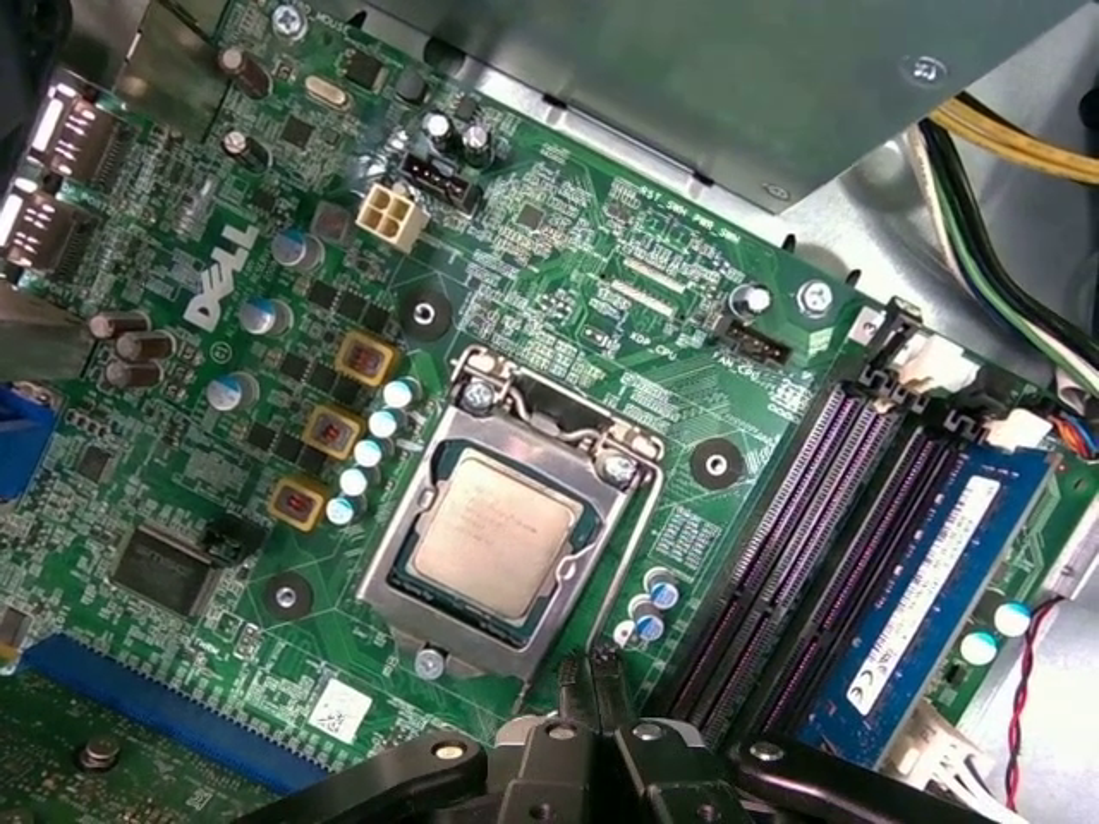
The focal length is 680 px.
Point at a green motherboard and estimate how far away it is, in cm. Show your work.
Location: (577, 270)
Opposite edges: (58, 270), (706, 594)
Span in the image = sqrt((706 - 58)**2 + (594 - 270)**2) = 724 px
Physical span ~ 16.7 cm
Depth = focal length * physical span / span in the image = 680 * 16.7 / 724 = 15.7 cm
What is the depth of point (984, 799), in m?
0.13
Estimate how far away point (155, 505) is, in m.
0.16
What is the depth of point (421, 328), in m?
0.15
